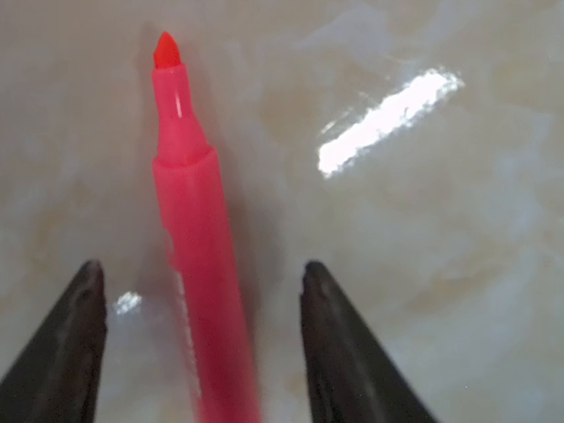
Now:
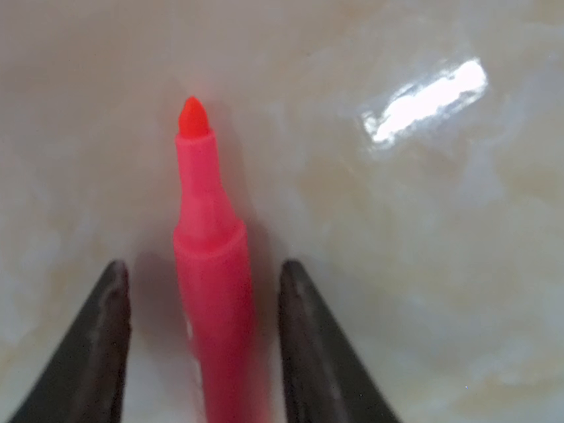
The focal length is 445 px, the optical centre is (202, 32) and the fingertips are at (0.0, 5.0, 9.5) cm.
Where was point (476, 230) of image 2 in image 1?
[411, 140]
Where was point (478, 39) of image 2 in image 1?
out of view
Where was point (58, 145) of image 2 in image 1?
[40, 93]
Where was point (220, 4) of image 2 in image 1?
out of view
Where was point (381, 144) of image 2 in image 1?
[326, 71]
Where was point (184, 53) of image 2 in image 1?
[152, 0]
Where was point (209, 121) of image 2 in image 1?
[180, 53]
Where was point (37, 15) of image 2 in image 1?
out of view
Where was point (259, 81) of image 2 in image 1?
[218, 21]
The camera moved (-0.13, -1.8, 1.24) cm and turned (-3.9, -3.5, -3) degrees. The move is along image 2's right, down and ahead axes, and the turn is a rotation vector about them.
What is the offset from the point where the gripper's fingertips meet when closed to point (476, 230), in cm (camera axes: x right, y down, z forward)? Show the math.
Match in image 1: (411, 140)
Lens distortion: small
Without the rotation = (411, 140) rotated by (3.9, 3.5, 3) degrees = (436, 123)
Parallax in y = 123 - 230 = -107 px
Pixels from centre = 123 - 32 = 91 px
Depth = (focal length · move down - pixels from centre · move ahead) / parallax = (445 · (-1.8) - 91 · 1.24) / (-107) = (-801 - 112.84) / (-107) = -913.84 / (-107) = 8.5 cm
Right of the camera ≈ 5.3 cm
Down from the camera ≈ 3.6 cm
Offset = (right, down, depth) - fingertips = (5.3, 3.6, 8.5) - (0.0, 5.0, 9.5) = (5.3, -1.4, -1.0) cm
Is that point where the fingertips would close? no
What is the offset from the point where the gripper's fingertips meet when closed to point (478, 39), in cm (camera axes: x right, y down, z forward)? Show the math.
Match in image 1: out of view, so can't triangulate
Depth ≈ 8.4 cm
Right of the camera = (x - centre x) · depth / focal length = (478 - 202) · 8.4 / 445 = 5.2 cm
Down from the camera = (y - centre y) · depth / focal length = (39 - 32) · 8.4 / 445 = 0.1 cm
Offset = (right, down, depth) - fingertips = (5.2, 0.1, 8.4) - (0.0, 5.0, 9.5) = (5.2, -4.9, -1.1) cm
Is that point where the fingertips would close? no
